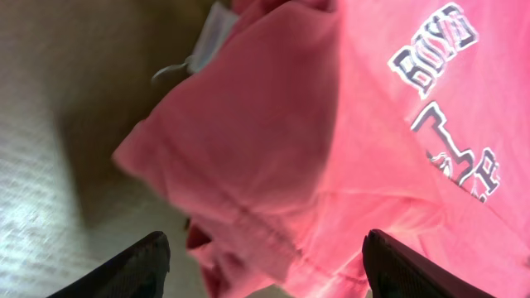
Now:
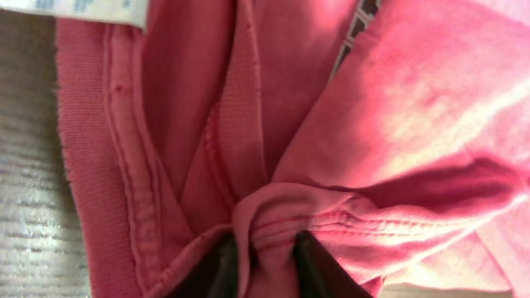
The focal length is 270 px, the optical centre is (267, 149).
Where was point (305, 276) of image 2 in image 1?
on the gripper
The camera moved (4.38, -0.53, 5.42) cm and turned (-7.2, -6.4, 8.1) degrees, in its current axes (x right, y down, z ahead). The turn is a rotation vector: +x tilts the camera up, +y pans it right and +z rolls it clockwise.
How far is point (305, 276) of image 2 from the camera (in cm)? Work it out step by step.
Same point in image 1: it moves with the camera, so can't triangulate
Depth ≈ 7.5 cm
